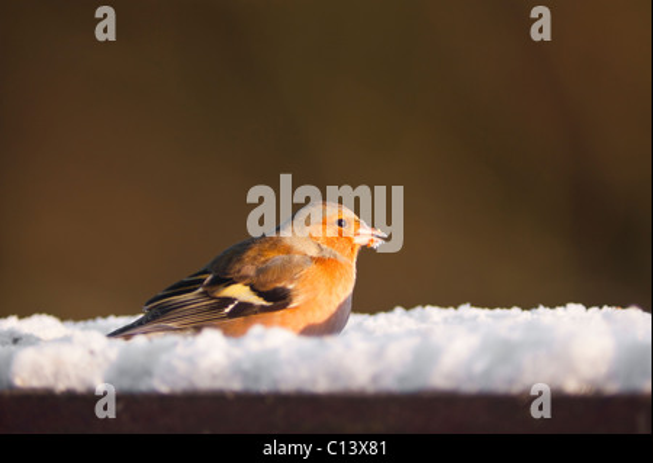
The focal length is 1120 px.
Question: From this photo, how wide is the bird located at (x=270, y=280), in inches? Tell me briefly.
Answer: Probably around 2.0 inches.

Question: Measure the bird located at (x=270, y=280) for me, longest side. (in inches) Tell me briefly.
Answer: Around 5.6 inches, longest side.

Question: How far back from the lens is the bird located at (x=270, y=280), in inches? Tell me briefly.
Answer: 21.1 inches, roughly.

